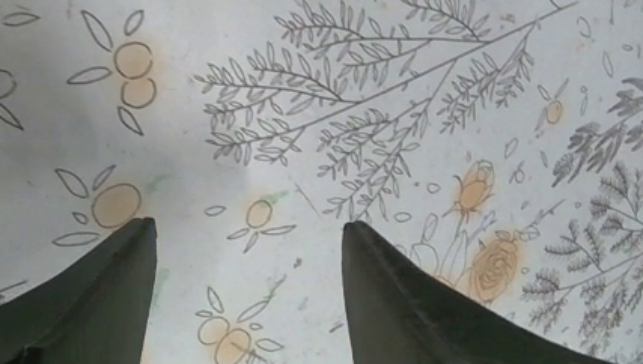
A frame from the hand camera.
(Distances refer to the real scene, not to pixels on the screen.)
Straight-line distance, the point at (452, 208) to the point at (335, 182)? The point at (452, 208) and the point at (335, 182) are 56 mm apart.
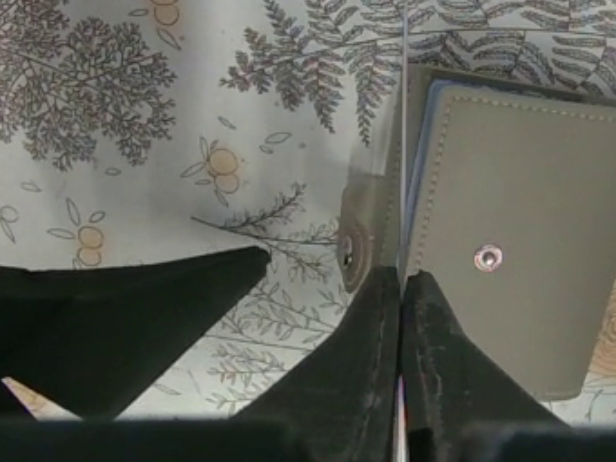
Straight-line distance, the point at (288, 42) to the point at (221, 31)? The point at (288, 42) and the point at (221, 31) are 22 mm apart.
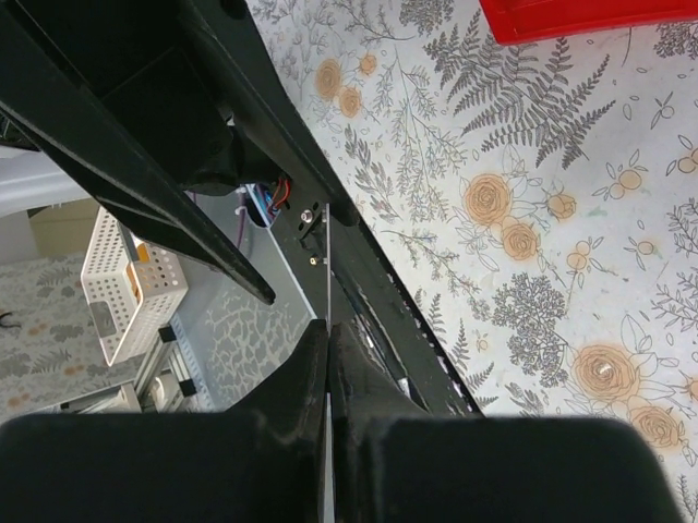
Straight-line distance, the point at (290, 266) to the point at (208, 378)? The point at (290, 266) and the point at (208, 378) are 326 mm apart.
